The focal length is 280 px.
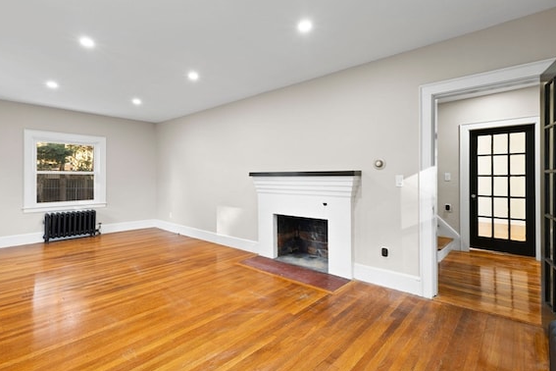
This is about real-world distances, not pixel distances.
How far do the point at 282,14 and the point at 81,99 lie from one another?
13.9ft

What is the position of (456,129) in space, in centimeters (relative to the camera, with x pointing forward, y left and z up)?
(499, -307, 98)

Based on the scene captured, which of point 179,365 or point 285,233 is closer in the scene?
point 179,365

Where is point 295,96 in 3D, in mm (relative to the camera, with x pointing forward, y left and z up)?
(4165, -256, 1312)

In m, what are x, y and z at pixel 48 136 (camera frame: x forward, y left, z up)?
(5.39, 4.49, 0.95)

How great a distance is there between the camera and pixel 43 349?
2.08m

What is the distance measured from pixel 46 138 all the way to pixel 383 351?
6579 mm

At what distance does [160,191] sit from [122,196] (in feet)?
2.76

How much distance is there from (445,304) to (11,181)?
22.7 feet

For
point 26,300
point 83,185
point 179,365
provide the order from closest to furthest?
point 179,365 < point 26,300 < point 83,185

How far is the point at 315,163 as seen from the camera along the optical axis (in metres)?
3.97

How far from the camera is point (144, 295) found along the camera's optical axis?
9.97 ft

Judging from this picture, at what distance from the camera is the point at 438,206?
517 cm

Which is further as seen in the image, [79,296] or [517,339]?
[79,296]

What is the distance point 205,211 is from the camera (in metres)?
5.68

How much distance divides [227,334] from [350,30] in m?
2.91

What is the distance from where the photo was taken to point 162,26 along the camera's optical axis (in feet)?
8.27

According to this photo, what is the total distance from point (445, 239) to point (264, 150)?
3.34m

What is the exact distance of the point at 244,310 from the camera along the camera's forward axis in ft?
8.97

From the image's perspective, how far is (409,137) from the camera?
315 cm

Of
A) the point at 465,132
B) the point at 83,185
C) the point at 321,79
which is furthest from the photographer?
the point at 83,185

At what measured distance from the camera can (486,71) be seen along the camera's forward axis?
2.70 meters

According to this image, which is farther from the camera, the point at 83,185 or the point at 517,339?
the point at 83,185
